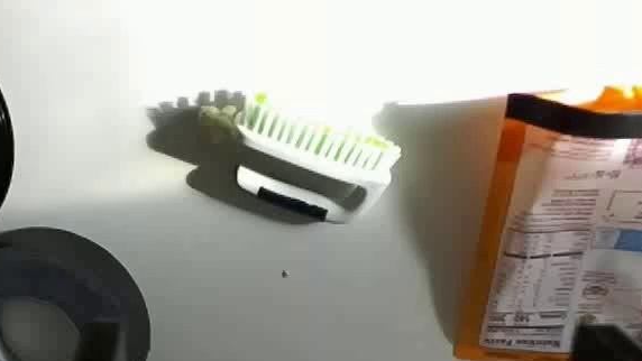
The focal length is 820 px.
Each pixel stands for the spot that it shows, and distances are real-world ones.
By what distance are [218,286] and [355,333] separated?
4.02 inches

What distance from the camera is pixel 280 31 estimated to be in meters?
0.54

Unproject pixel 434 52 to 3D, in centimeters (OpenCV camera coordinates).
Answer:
(6.8, -7.8, 53.9)

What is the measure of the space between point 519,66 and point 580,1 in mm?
48

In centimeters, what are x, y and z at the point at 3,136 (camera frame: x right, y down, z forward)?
(-22.0, -3.2, 55.3)

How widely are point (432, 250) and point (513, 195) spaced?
72mm

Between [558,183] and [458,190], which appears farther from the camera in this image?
[458,190]

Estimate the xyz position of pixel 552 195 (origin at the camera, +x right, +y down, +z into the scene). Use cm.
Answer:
(13.3, 1.0, 51.4)

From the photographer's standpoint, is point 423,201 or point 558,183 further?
point 423,201

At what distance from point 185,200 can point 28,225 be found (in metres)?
0.12

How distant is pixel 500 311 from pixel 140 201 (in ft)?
0.82

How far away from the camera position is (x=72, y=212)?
56.9 centimetres

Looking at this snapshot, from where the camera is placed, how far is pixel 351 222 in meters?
0.56

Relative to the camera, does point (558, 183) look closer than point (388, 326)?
Yes

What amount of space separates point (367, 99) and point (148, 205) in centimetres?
16.5

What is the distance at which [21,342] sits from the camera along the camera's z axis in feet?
1.93

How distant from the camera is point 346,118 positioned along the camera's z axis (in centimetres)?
54.9

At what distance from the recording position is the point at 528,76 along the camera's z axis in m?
0.54

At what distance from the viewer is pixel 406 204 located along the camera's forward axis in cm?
56.1

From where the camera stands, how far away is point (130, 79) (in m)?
0.55

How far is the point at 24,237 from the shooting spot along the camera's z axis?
560 mm
